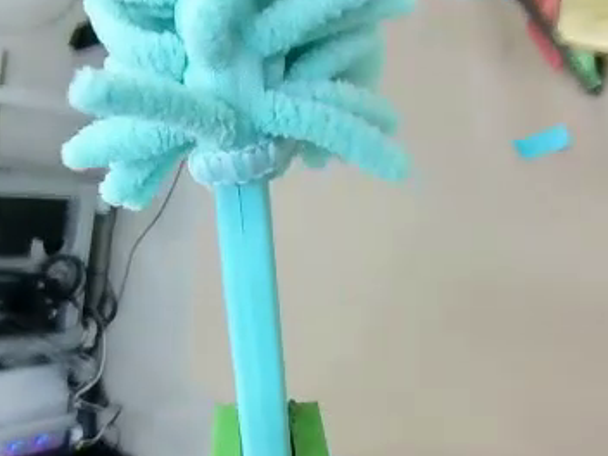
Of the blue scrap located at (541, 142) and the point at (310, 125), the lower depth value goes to the point at (310, 125).
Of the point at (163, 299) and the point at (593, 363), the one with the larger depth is the point at (163, 299).
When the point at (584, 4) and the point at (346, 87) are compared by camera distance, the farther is the point at (584, 4).
